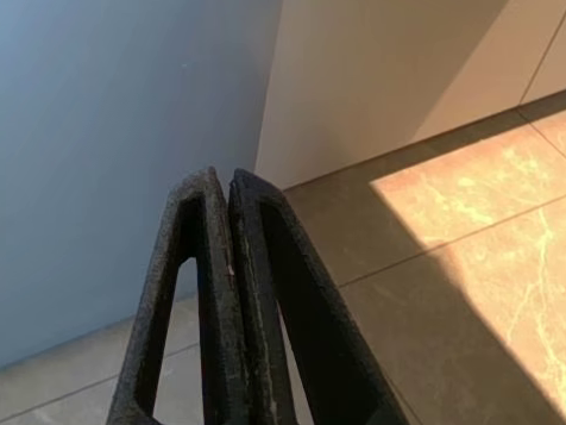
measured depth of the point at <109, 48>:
0.79 m.
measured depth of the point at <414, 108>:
1.36 m.
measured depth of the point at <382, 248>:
1.40 m.
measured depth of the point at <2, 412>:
1.11 m.
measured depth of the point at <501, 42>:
1.34 m.
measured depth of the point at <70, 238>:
0.98 m.
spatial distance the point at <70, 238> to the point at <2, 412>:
0.33 m.
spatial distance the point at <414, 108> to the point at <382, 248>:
0.25 m.
